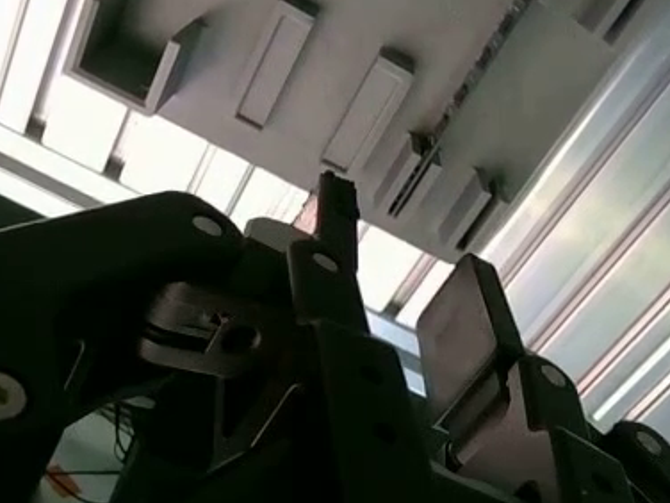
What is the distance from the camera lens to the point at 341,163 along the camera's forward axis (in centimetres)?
32.3

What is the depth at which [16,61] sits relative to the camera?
0.33 metres

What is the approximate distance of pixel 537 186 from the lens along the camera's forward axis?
0.34 m

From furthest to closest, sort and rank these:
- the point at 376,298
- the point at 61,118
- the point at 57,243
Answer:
the point at 376,298 → the point at 61,118 → the point at 57,243

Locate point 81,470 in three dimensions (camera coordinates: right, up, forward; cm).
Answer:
(-50.4, -43.4, 137.9)

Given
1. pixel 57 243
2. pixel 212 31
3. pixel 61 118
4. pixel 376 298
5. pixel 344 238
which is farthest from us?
pixel 376 298

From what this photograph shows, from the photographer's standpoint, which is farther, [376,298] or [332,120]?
[376,298]

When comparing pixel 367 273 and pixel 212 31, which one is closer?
pixel 212 31

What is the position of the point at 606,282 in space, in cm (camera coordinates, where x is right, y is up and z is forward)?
(14.1, -1.6, 36.2)

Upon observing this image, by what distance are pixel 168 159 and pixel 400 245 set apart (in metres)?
0.12

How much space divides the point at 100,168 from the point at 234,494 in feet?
0.99

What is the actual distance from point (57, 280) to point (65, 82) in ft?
0.89

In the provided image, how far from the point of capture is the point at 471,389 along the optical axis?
0.14 meters

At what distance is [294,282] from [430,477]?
0.04 meters

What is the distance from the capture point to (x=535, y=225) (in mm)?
349

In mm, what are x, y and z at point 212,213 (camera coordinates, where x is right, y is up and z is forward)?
(-20, 6, 118)

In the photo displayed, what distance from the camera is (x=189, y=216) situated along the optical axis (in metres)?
0.11

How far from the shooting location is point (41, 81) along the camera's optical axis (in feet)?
1.09

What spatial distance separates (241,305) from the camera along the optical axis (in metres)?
0.11

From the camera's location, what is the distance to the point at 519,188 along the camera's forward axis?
334 millimetres

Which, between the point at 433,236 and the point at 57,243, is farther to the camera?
the point at 433,236

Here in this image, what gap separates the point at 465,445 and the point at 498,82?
0.22 meters
